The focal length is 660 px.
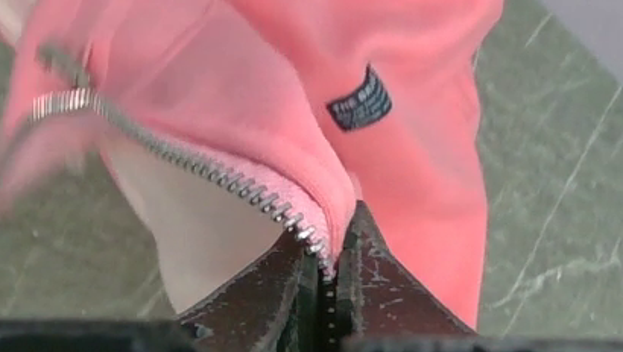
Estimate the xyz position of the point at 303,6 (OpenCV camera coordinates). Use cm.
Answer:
(-0.5, -11.2, 42.7)

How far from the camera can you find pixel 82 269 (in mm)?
439

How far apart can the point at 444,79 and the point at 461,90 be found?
5.5 cm

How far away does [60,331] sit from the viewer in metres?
0.036

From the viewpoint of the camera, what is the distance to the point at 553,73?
69.6cm

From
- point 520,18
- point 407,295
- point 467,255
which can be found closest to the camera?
point 407,295

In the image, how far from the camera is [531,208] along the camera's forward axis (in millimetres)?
671

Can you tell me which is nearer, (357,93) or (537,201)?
(357,93)

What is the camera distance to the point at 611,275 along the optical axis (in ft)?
2.444

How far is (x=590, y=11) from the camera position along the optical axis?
2.212 ft

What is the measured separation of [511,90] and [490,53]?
0.046 m

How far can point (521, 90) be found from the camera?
0.667 m

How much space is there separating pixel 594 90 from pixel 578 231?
16.7cm

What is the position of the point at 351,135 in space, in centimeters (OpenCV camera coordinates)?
(2.8, -2.8, 44.6)

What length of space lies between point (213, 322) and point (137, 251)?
0.392 meters

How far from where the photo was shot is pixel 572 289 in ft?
2.314

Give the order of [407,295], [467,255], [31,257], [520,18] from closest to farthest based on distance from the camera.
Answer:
[407,295]
[31,257]
[467,255]
[520,18]

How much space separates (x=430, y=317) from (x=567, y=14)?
69.6cm

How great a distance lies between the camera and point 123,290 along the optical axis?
0.453 m

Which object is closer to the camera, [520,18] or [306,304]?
[306,304]

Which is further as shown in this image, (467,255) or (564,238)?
(564,238)

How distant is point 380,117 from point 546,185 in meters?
0.321

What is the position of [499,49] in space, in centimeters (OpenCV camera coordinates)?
(19.3, -13.0, 65.1)
